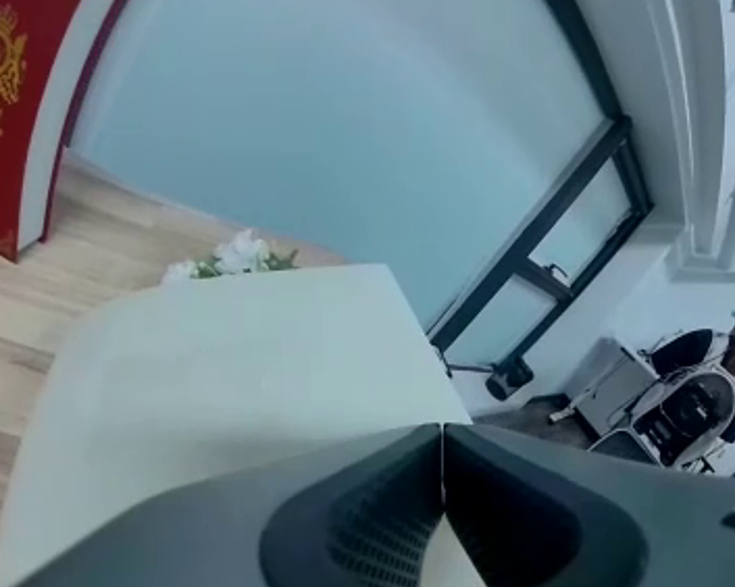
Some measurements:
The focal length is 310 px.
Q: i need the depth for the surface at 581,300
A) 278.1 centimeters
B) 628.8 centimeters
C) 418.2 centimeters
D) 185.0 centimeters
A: D
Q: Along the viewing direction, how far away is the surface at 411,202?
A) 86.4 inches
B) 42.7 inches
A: B
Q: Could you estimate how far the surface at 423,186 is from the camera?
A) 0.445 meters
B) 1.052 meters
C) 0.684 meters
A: B
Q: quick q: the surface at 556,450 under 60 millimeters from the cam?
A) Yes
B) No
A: B
